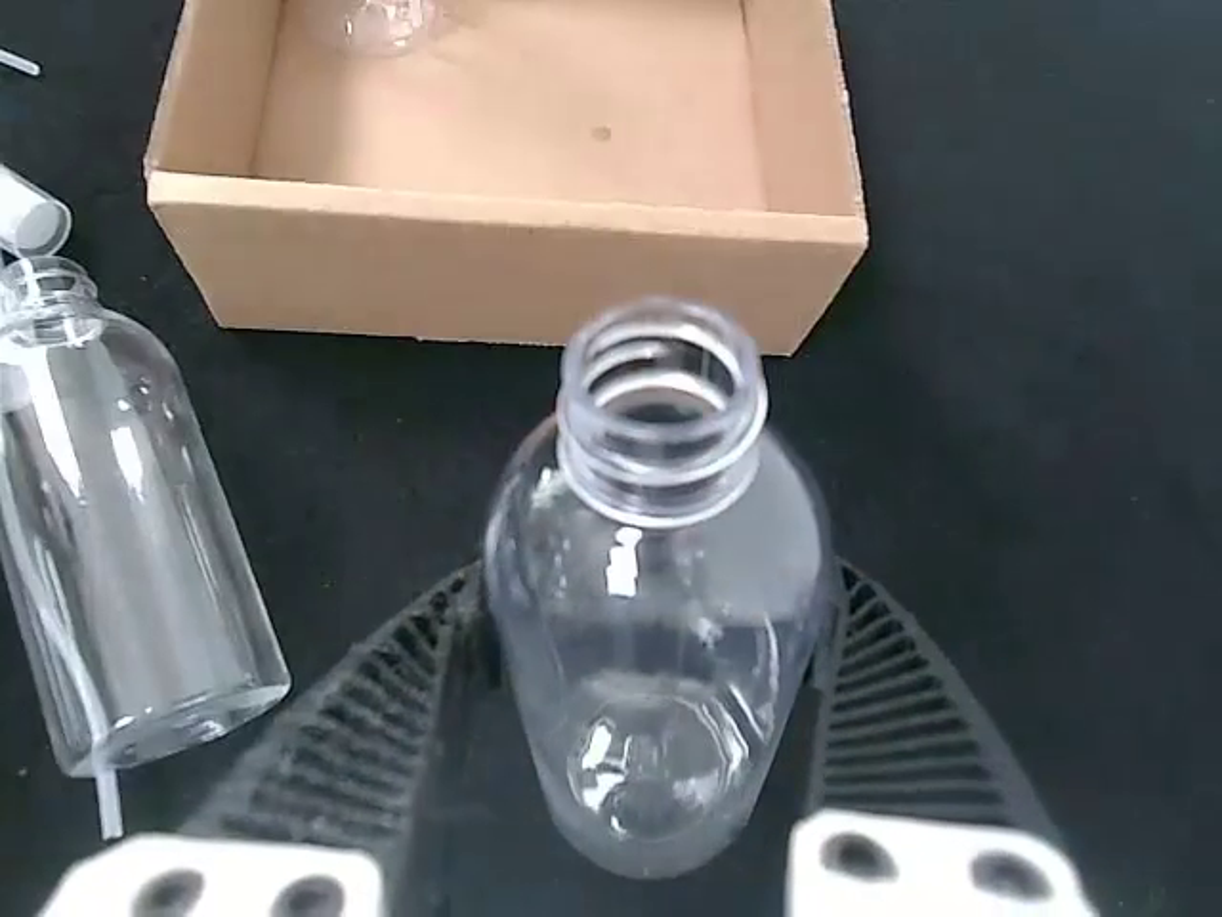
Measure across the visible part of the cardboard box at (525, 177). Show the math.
Actual size ≈ 15.2 cm
Edges: (146, 177), (860, 177)
Apparent size = 860 − 146 = 714 px
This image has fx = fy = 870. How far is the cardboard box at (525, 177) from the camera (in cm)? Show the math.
Depth = focal length × actual size / apparent size = 870 × 15.2 / 714 = 18.5 cm
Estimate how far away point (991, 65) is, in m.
0.29
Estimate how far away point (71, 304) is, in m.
0.19
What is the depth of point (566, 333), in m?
0.22
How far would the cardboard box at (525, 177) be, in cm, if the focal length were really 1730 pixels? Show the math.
Depth = focal length × actual size / apparent size = 1730 × 15.2 / 714 = 36.8 cm
